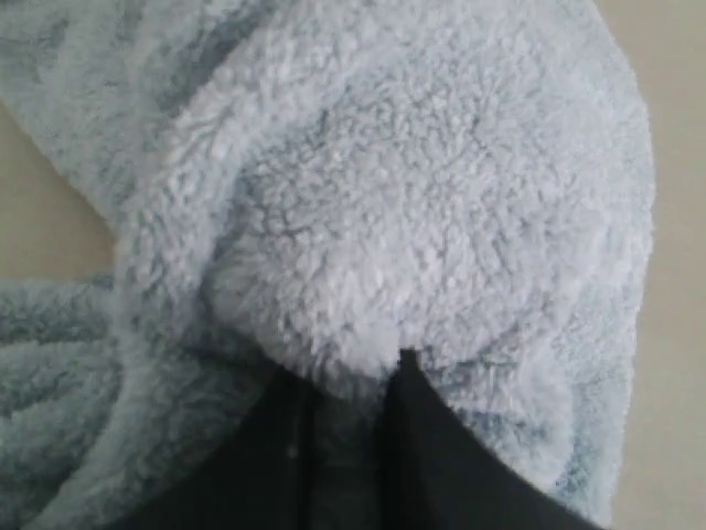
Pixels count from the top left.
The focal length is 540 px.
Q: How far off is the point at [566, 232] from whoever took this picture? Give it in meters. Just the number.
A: 0.137
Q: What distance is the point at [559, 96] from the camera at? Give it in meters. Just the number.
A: 0.146
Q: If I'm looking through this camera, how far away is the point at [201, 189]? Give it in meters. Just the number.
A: 0.106
